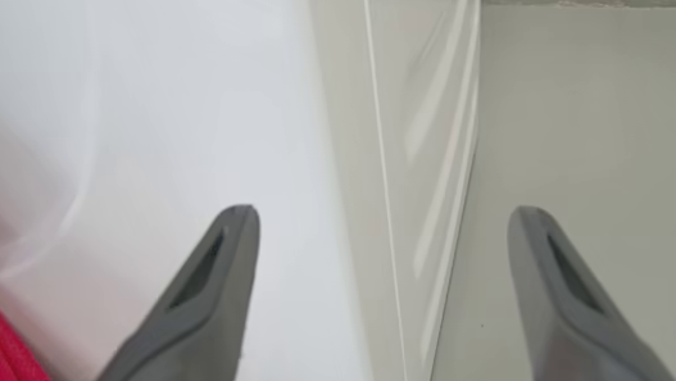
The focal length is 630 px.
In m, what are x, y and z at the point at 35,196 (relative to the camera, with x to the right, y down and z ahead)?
(-0.143, 0.003, 0.299)

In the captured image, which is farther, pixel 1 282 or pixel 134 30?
pixel 1 282

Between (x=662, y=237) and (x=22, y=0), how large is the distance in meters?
0.60

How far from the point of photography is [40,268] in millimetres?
310

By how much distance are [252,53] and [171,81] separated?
3.3 centimetres

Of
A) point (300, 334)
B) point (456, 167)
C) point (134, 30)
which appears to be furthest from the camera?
point (456, 167)

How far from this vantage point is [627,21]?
92.4cm

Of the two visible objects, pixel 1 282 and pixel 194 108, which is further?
pixel 1 282

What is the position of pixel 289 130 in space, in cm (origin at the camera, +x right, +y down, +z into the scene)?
(-1.6, -2.0, 20.7)

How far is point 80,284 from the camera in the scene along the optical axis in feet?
1.02

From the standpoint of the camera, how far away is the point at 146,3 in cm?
18.7

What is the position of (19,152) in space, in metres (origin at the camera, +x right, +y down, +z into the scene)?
(-0.143, -0.017, 0.285)

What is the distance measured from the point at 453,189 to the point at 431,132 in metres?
0.17

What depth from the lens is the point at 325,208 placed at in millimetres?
229

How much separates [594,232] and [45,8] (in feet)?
1.83

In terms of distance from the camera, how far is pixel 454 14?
1.451ft

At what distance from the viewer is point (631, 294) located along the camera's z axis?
0.57m

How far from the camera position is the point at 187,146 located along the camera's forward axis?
0.22 metres

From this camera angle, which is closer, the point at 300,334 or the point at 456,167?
the point at 300,334

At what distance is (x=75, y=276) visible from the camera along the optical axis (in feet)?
1.00

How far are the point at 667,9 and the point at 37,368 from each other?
963 millimetres

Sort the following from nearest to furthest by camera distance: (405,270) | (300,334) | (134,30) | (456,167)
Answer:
(134,30)
(300,334)
(405,270)
(456,167)

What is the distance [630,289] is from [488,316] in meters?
0.14
